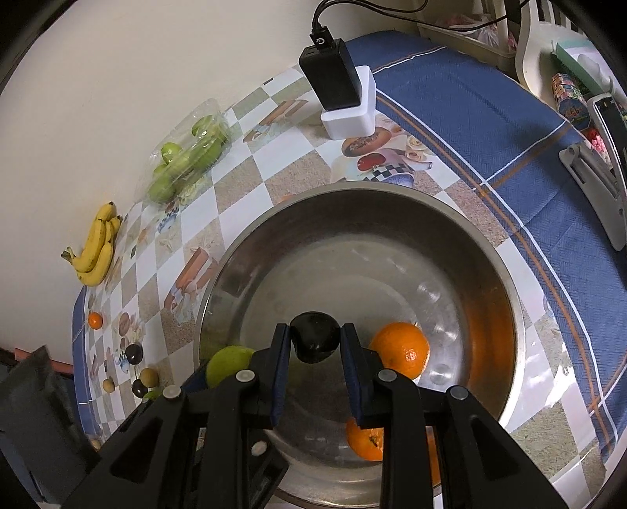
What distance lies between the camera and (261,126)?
0.29 m

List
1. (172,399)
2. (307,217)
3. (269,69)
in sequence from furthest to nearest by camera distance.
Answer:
(269,69) > (307,217) > (172,399)

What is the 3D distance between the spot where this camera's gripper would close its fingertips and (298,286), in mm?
64

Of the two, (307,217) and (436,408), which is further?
(307,217)

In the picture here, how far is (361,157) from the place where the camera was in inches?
8.01

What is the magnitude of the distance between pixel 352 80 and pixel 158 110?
37.0 centimetres

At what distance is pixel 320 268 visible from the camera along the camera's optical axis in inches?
7.25

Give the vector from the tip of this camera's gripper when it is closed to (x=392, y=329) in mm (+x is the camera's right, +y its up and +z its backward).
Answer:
(44, 3, 1)

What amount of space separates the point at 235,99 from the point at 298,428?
1.632 feet

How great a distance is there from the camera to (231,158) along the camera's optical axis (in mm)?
290

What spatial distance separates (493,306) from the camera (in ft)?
0.36

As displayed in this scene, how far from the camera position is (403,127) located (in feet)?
0.64

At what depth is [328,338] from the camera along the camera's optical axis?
12.0 cm

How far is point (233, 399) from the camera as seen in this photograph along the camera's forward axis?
64 mm

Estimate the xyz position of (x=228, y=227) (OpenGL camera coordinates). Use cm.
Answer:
(-9.1, 4.5, -24.6)

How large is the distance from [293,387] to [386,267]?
11.3cm

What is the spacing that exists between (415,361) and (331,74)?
0.733ft

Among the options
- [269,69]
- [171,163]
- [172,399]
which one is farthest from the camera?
[269,69]

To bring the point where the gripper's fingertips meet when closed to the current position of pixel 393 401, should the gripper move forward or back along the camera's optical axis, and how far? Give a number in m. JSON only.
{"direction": "back", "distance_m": 0.065}

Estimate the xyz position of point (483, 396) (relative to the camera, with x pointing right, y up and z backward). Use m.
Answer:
(0.106, -0.079, -0.105)

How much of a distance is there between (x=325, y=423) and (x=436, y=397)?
0.11 metres

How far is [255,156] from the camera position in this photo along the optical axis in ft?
0.88

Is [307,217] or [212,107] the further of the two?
[212,107]

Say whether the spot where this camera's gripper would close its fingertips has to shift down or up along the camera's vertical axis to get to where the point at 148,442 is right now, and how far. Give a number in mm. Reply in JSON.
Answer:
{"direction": "down", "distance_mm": 17}

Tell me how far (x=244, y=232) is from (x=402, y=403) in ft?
0.54

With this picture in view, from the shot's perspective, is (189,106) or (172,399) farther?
(189,106)

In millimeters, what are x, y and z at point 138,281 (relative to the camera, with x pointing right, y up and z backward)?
(-278, -20, -309)
